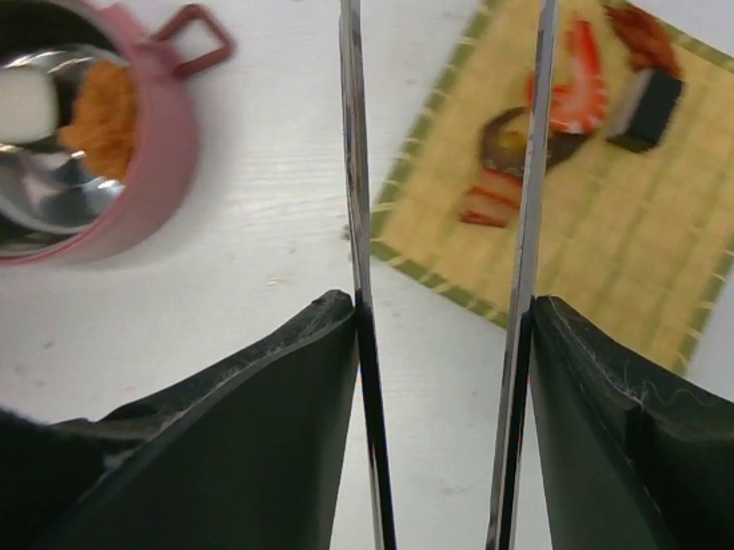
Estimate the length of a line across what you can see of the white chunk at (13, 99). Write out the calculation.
Real span: about 4.1 cm
Edges: (12, 68), (16, 143)
Span in pixels = sqrt((16 - 12)^2 + (143 - 68)^2) = 75 px
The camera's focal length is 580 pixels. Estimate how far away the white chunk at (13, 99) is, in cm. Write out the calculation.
Depth = focal length * real span / span in pixels = 580 * 4.1 / 75 = 31.7 cm
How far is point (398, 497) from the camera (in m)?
0.352
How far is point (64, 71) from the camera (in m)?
0.335
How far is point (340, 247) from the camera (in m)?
0.353
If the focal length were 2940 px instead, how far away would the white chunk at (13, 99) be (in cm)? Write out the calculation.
Depth = focal length * real span / span in pixels = 2940 * 4.1 / 75 = 160.7 cm
